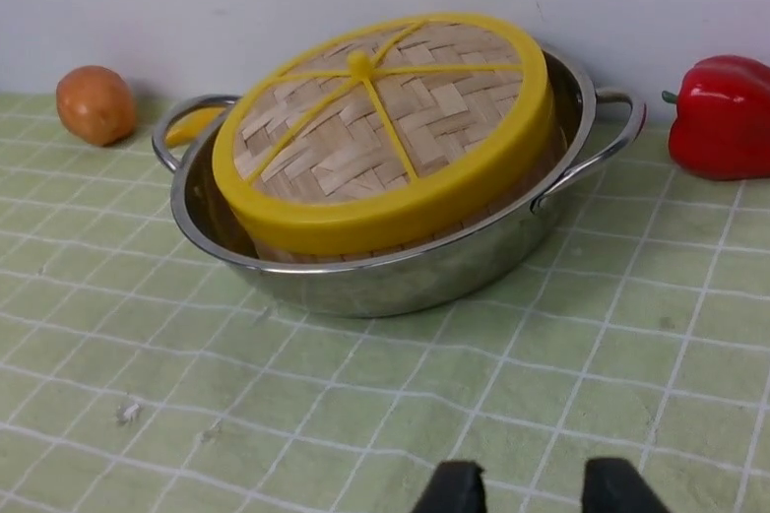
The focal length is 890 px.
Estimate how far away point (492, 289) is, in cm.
55.6
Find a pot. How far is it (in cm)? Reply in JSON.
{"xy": [400, 284], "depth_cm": 50.3}
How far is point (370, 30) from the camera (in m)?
0.64
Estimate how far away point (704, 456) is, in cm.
43.4
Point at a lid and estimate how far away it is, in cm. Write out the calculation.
Pixel: (387, 133)
Edge pixels: (225, 197), (547, 74)
Size in pixels = √((547 - 225)² + (197 - 74)²) = 345 px
Real size ≈ 21.0 cm
Depth = focal length · real size / size in pixels = 890 · 21.0 / 345 = 54.2 cm
